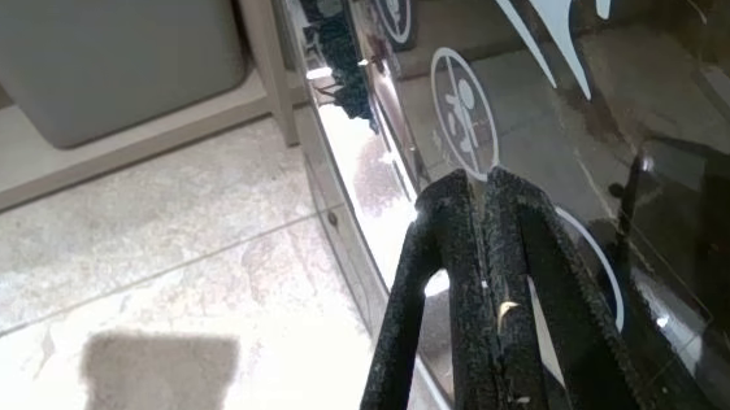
Quick one: depth of the point at [8, 332]? Tell me briefly. It's about 87.9 centimeters away.
Please tell me whether the point at [668, 157] or the point at [201, 384] is farther from the camera. Tell me briefly. The point at [201, 384] is the more distant one.
how far away is the point at [186, 164] from the camera in this shot
Tell me briefly. 96.5 centimeters from the camera.
From where this photo was taken, how far away is the point at [4, 328]? Tell me briefly. Looks like 88.1 centimeters.
From this vantage point, how far off is the point at [182, 219]? Tell me briefly. Estimated at 93.3 centimeters.
Tell me how far into the scene the point at [118, 123] sits, measured from the camera. Tell me briefly. It's 92.3 centimeters away.
Could you work out the distance between the point at [4, 328] and the point at [8, 332]? Tell me briefly. I'd say 0.6 centimeters.
what's the real distance the point at [182, 219] to the point at [201, 384]
Tell me briefly. It's about 19.1 centimeters.
